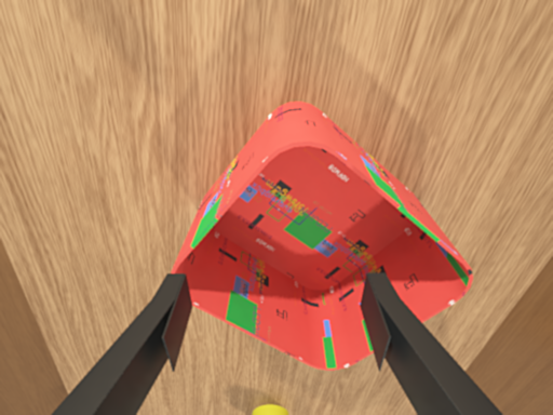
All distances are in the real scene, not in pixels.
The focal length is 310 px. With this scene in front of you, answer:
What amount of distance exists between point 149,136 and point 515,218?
1.053ft

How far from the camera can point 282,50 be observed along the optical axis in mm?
206

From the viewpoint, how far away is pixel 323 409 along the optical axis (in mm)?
448

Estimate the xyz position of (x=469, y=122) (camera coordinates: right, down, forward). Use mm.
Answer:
(145, -64, 230)

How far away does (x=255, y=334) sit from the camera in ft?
0.744

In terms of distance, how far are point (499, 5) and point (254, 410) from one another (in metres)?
0.524

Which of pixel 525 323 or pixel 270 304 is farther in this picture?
pixel 525 323

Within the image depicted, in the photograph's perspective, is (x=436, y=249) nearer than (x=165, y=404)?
Yes

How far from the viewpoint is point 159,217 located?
27.7 cm

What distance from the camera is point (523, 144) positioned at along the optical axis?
0.238m

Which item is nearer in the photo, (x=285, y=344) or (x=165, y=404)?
(x=285, y=344)

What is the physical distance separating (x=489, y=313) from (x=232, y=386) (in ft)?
1.087

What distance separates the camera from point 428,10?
0.194 metres

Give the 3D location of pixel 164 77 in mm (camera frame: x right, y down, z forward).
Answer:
(-79, -92, 216)

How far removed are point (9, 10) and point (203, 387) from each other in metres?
0.441

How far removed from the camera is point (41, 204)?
27.1 centimetres

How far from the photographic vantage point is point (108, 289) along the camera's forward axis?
325 millimetres
